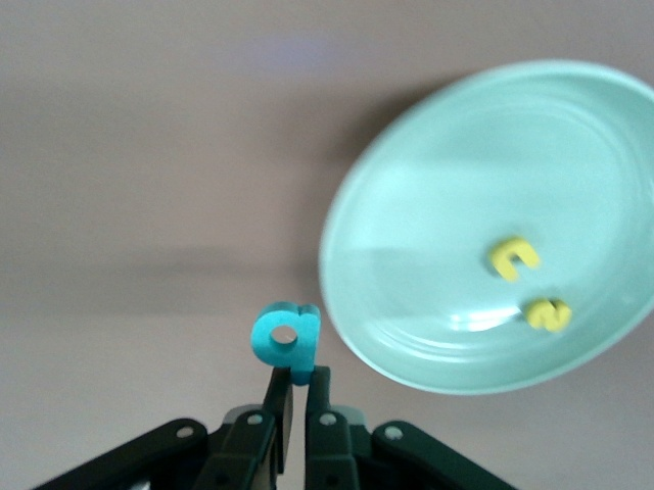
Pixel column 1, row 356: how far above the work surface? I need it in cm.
0.0
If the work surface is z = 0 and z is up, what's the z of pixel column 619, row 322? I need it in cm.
2.4
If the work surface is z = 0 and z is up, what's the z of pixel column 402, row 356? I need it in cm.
1.8
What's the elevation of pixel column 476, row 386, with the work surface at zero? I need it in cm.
2.6
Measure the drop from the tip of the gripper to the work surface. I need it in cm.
8.8
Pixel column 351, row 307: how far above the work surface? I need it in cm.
1.9
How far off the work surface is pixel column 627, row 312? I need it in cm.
2.4
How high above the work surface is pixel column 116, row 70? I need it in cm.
0.0
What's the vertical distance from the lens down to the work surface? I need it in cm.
20.2
